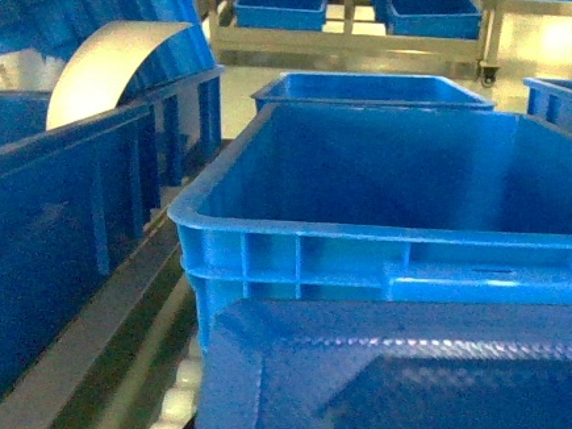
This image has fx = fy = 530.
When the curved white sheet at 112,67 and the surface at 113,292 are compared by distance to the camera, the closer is the surface at 113,292.
